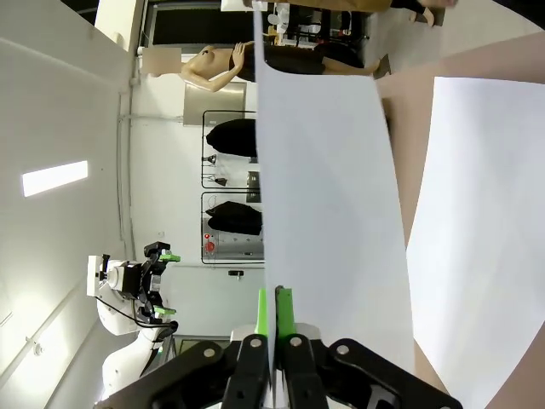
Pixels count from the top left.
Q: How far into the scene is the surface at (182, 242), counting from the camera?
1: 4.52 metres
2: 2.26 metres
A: 1
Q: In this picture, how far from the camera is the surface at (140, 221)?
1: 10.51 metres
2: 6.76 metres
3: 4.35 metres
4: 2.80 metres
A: 3
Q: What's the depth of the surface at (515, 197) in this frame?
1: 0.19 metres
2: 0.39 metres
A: 1
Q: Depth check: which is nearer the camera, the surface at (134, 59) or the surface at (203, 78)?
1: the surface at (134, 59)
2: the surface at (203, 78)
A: 2
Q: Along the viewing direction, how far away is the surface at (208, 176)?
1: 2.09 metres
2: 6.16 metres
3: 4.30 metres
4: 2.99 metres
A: 3
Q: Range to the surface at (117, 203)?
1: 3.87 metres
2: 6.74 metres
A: 1
